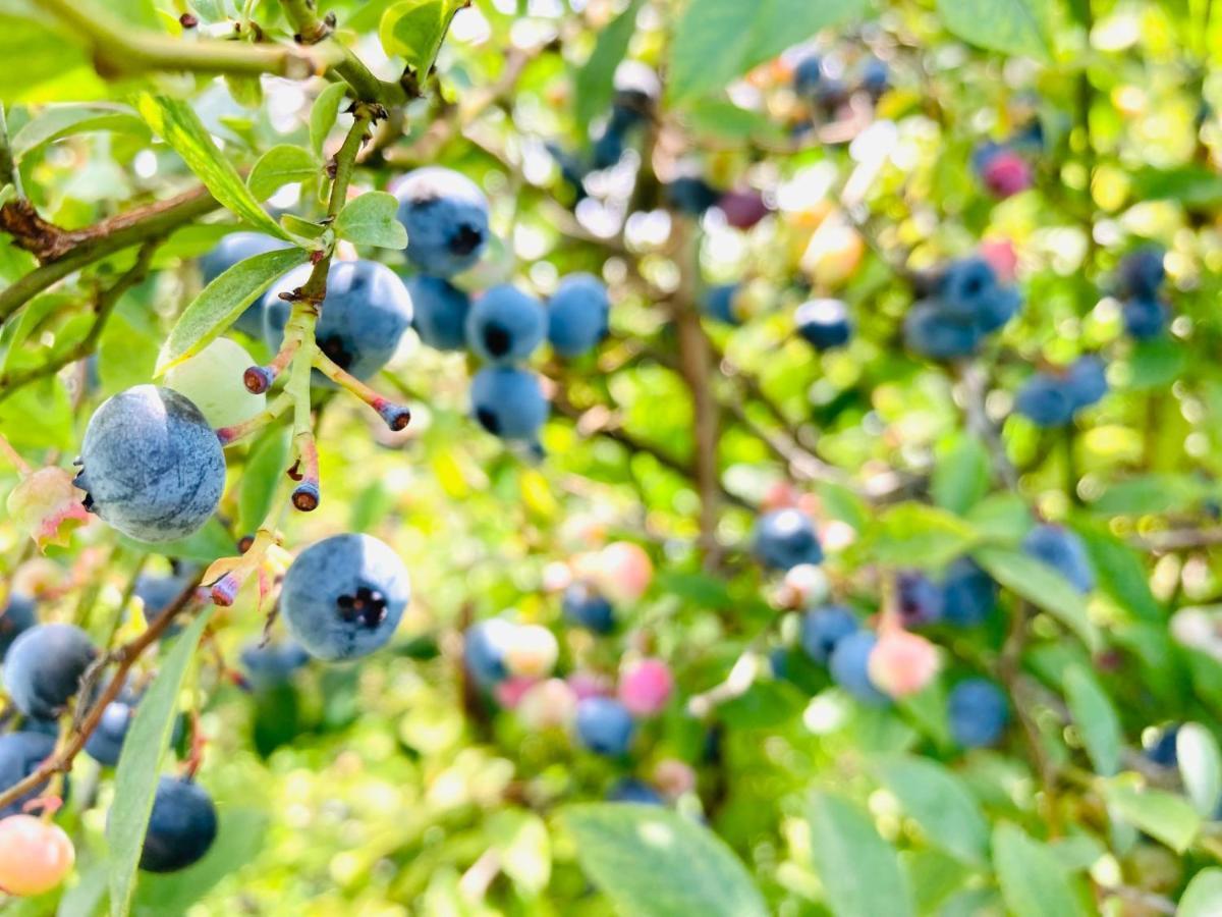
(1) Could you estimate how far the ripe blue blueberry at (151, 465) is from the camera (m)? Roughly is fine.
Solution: 0.14 meters
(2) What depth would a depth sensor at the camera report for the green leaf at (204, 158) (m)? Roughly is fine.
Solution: 0.14 meters
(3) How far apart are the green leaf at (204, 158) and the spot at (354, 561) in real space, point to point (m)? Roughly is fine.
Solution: 0.05 meters
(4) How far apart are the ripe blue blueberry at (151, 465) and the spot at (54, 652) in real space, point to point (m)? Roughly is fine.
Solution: 0.06 meters
